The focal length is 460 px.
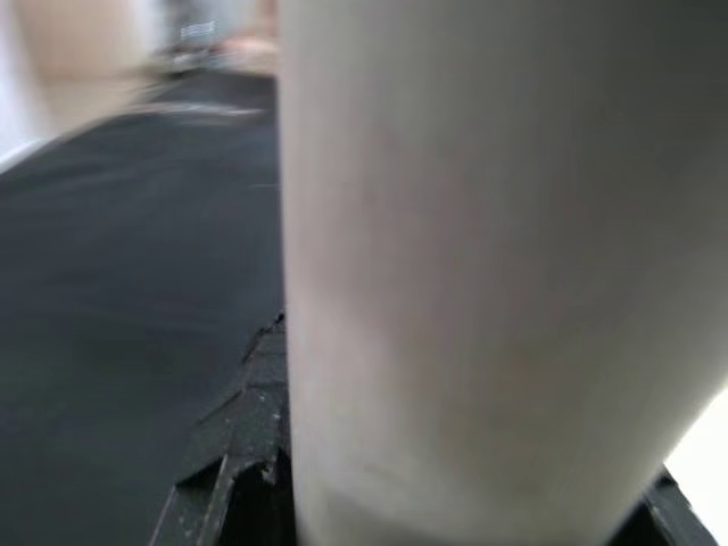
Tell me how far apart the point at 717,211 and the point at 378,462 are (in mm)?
48

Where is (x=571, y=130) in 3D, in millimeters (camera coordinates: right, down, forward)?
(20, -13, 43)

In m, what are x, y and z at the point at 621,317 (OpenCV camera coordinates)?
(0.027, 0.005, 0.048)

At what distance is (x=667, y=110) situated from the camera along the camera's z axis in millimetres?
42

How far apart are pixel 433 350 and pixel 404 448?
0.016 m

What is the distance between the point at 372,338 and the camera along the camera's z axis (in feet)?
0.174

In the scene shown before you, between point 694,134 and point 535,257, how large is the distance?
1.8 cm

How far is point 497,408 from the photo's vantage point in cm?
5.3

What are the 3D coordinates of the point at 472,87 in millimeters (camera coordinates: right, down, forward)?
(10, -17, 44)

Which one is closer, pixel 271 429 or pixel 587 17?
pixel 587 17

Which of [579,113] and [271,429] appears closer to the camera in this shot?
[579,113]

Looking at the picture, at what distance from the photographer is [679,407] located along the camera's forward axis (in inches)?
2.13

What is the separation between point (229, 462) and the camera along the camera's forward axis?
6.0 centimetres

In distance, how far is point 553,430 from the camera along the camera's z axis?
5.4 cm

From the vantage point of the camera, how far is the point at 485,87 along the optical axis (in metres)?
0.043

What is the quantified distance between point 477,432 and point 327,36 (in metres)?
0.047

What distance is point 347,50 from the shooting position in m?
0.045

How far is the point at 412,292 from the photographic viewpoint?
4.9 cm

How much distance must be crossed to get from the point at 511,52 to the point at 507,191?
1.3 centimetres
